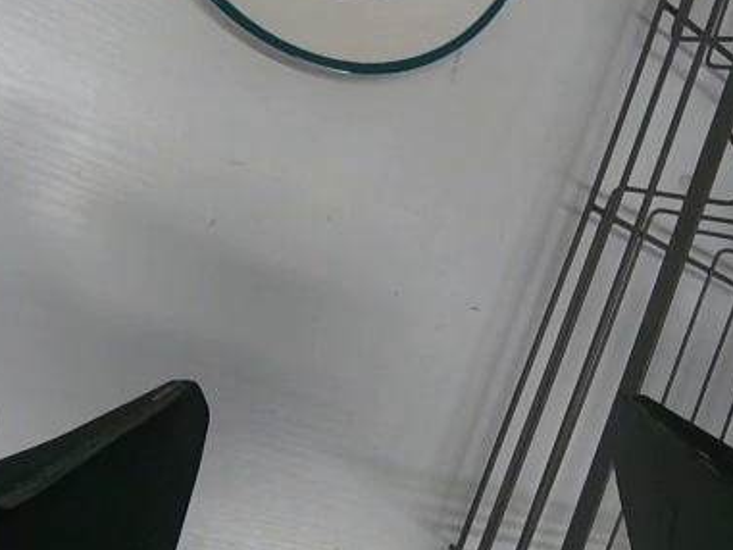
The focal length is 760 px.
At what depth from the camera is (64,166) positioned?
0.950 feet

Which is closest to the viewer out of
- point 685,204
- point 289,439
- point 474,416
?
point 685,204

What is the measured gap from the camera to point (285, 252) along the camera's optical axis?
0.329 meters

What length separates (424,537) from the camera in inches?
14.95

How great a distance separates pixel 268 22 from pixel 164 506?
0.227m

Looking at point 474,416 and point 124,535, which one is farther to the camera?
point 474,416

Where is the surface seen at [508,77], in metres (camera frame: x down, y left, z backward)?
(-0.095, -0.069, -0.364)

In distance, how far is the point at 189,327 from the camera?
12.45 inches

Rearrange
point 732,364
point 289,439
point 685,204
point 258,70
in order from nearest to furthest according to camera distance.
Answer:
point 685,204 → point 258,70 → point 289,439 → point 732,364

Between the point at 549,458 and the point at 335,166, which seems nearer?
the point at 335,166

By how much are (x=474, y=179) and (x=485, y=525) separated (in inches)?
7.22

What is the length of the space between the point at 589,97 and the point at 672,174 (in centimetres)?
7.4

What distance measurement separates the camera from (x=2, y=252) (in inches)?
11.20

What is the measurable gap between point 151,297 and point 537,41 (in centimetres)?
21.7

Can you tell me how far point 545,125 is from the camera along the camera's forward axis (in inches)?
14.83

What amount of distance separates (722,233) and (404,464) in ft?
0.721

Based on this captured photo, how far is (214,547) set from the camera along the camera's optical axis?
1.093 feet

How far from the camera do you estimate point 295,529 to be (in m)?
0.349

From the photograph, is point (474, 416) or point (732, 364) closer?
point (474, 416)

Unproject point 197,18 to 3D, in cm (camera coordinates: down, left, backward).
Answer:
(-9.8, 6.4, -30.2)

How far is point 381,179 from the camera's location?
34.4 cm

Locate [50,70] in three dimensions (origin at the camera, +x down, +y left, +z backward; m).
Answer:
(-0.073, 0.112, -0.284)

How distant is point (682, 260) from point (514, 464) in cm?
16.0
